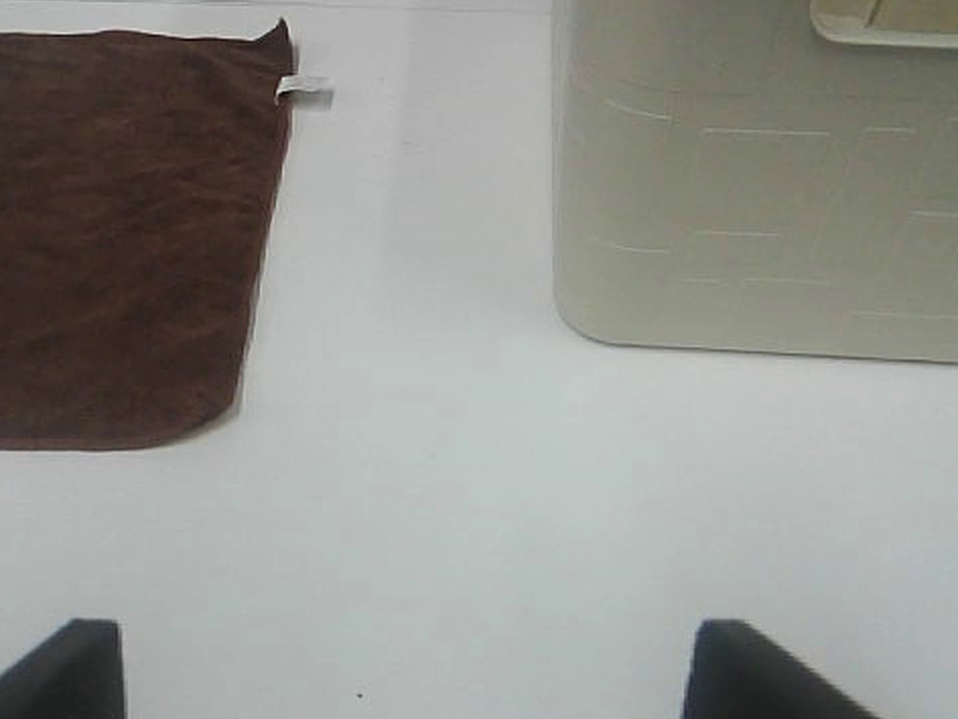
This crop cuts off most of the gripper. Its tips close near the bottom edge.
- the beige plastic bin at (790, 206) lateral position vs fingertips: 13.9cm right
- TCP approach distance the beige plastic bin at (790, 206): 25.4cm
